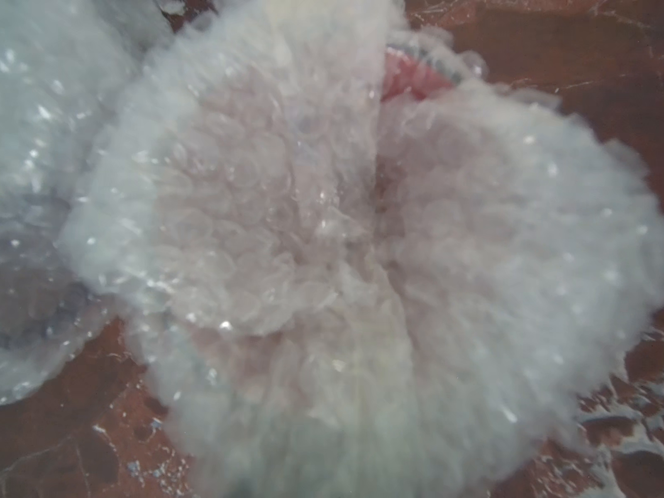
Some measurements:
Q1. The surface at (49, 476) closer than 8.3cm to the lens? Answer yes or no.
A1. no

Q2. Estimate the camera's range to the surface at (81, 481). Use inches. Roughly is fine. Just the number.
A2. 6

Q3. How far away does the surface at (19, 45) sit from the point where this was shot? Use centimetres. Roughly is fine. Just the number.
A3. 7

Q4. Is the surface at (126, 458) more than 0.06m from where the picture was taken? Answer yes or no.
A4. yes

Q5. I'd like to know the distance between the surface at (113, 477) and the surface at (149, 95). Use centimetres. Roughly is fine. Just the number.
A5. 18

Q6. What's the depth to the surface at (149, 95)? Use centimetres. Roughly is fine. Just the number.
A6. 6

